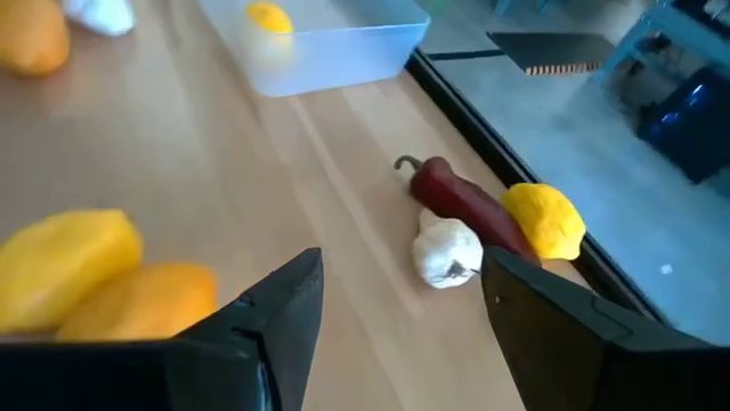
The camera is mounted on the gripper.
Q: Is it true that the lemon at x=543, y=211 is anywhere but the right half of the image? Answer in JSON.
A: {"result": "no"}
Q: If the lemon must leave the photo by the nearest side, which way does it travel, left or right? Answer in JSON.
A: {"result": "right"}
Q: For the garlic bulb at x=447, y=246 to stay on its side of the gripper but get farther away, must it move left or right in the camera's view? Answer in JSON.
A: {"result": "right"}
